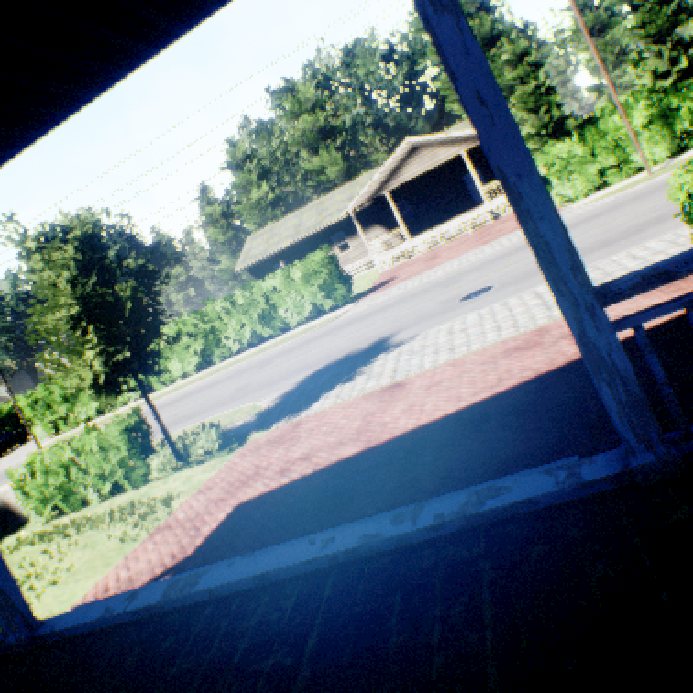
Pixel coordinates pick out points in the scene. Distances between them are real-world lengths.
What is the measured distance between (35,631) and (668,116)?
28.2m

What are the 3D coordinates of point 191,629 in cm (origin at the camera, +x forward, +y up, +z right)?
(406, -193, -108)

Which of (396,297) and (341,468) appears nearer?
(341,468)

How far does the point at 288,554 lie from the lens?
4.29 m

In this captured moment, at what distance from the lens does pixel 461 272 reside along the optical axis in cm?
2333

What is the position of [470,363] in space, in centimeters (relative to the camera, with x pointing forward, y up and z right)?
(1180, -30, 230)

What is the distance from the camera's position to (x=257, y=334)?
30.9 m

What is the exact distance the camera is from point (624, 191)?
75.8ft

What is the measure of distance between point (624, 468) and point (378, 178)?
34930 mm

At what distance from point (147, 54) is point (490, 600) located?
11.9 feet

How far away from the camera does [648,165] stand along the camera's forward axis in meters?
23.7

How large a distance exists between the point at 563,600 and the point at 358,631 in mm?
1071

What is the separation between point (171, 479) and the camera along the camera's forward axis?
13.4 meters

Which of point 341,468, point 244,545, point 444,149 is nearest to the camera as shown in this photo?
point 244,545

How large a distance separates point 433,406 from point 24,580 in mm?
7340

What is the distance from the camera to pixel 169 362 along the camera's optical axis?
31890mm

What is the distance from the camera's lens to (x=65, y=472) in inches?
567

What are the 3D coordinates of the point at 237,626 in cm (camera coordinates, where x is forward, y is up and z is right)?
(387, -180, -73)

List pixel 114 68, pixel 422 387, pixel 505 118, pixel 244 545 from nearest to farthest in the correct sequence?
pixel 505 118 < pixel 114 68 < pixel 244 545 < pixel 422 387

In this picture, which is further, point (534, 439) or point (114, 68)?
point (534, 439)

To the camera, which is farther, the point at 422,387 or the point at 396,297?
the point at 396,297

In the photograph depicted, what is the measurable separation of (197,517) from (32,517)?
27.2 ft

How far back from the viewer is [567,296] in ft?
10.9
